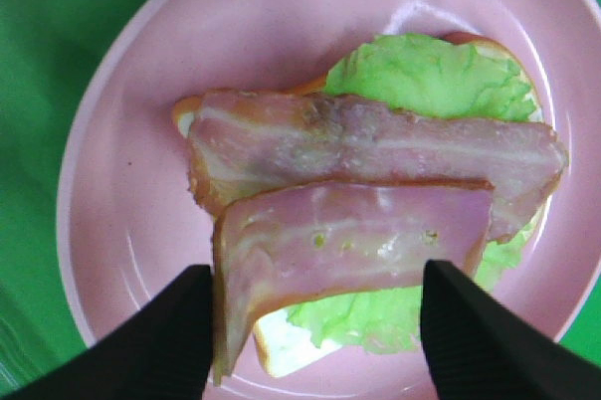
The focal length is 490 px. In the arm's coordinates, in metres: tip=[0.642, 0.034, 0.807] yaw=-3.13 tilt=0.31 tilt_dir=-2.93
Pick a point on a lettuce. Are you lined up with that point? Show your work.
Lettuce: at (423, 75)
Spot straight below the gripper: (299, 269)
Gap right in the picture ≈ 0.052 m
Gap up in the picture ≈ 0.047 m
Picture right, in the arm's axes = (cos(yaw), sin(yaw)) = (cos(-3.13), sin(-3.13)) = (-1.000, -0.012)
Picture up, in the arm's axes = (-sin(yaw), cos(yaw)) = (0.012, -1.000)
Move = gap right × picture right + gap up × picture up = 0.052 × (-1.000, -0.012) + 0.047 × (0.012, -1.000) = (-0.051, -0.048) m
Target = tip + move = (0.642, 0.034) + (-0.051, -0.048) = (0.591, -0.014) m
Distance to move = √((-0.051)² + (-0.048)²) = 0.070 m
Lined up (within 0.02 m)? 0.070 ≥ 0.02, so no
